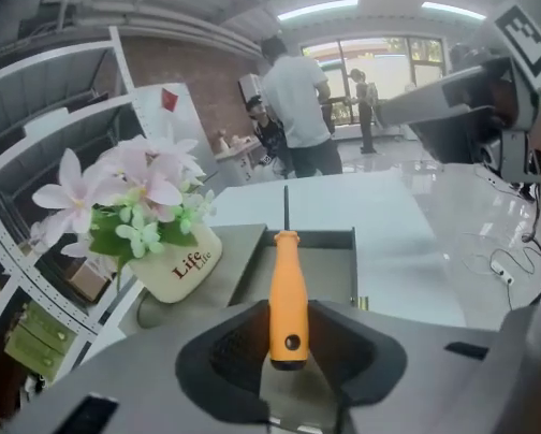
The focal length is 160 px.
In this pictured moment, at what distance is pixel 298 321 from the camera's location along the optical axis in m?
0.095

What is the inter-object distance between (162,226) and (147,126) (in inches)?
43.70

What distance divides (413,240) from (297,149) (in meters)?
1.152

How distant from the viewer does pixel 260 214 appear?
405mm

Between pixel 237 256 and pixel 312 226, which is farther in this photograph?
pixel 312 226

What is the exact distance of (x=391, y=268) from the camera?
18.5 centimetres

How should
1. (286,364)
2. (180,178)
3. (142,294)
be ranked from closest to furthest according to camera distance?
(286,364), (180,178), (142,294)

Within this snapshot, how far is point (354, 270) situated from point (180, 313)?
217 mm

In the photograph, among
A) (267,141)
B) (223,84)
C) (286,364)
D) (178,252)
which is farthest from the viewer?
(223,84)

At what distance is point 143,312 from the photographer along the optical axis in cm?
18.2

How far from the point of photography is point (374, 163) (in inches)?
90.52

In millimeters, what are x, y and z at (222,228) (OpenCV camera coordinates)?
(-89, 21, 297)

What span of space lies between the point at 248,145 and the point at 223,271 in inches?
83.39

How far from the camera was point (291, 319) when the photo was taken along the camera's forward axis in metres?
0.096

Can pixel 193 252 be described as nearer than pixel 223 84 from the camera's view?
Yes

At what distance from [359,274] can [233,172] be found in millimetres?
1882

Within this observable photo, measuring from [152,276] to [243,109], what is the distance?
3428 millimetres

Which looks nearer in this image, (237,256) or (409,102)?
(409,102)

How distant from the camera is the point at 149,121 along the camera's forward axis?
0.867m

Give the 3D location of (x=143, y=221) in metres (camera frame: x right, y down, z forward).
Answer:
(-0.095, 0.003, 0.105)

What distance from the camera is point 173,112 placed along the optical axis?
1014 millimetres

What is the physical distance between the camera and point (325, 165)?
1.205 m

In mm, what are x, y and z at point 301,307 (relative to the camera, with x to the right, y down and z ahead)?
(20, 62, 99)
